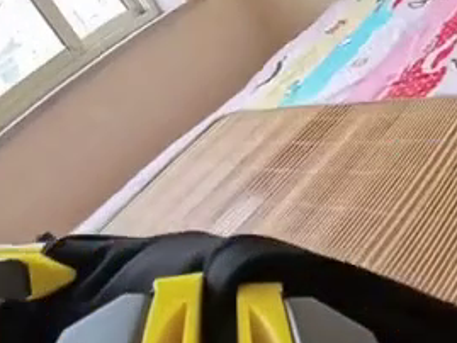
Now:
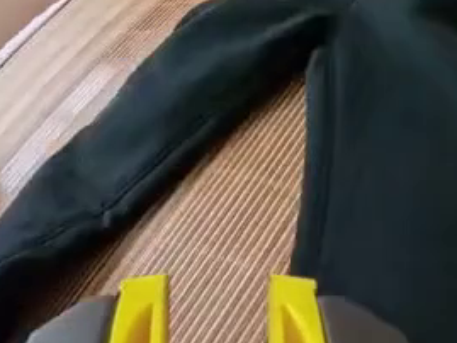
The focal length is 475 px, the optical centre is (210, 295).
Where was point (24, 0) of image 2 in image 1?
[165, 117]
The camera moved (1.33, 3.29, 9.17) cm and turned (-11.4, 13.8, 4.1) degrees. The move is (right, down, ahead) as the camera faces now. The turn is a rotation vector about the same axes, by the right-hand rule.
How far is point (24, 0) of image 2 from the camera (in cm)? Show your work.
Same point in image 1: (165, 117)
Lens distortion: too large to triangulate
Depth by eye ≈ 129.2 cm
